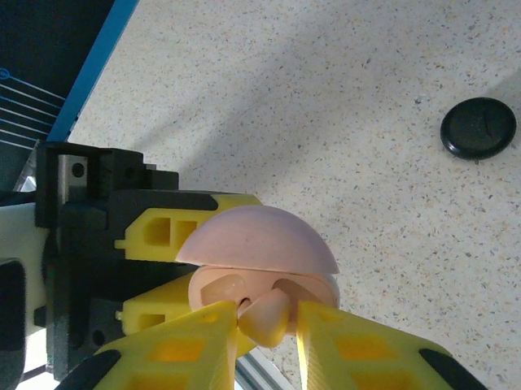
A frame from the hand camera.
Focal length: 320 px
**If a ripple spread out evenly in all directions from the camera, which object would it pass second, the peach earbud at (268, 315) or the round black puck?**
The round black puck

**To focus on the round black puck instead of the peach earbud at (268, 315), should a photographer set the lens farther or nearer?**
Farther

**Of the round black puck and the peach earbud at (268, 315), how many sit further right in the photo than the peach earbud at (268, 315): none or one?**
One

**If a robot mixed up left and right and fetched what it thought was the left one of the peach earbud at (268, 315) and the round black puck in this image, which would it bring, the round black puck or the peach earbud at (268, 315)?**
The round black puck

